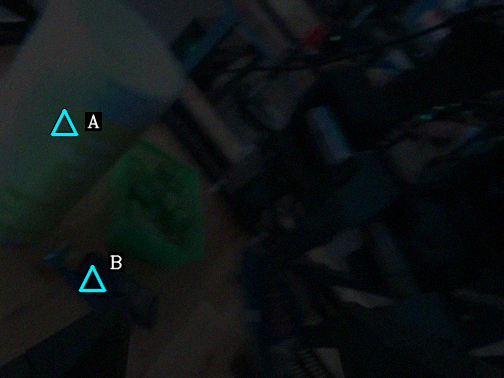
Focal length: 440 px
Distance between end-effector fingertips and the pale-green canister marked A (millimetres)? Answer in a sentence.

The fingertips are 242 millimetres from the pale-green canister marked A.

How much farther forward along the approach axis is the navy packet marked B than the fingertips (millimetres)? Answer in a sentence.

I'd say 309 millimetres.

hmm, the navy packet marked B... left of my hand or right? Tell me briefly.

Left, as far as I can tell.

